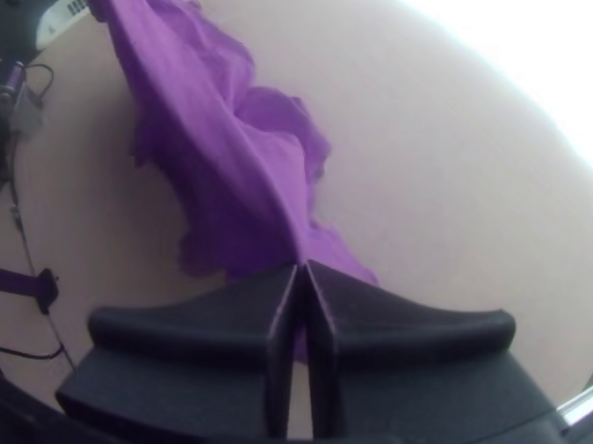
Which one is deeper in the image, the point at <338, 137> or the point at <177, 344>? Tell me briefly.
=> The point at <338, 137> sits farther back.
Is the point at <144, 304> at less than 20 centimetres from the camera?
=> no
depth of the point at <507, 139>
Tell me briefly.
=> About 32.0 centimetres from the camera.
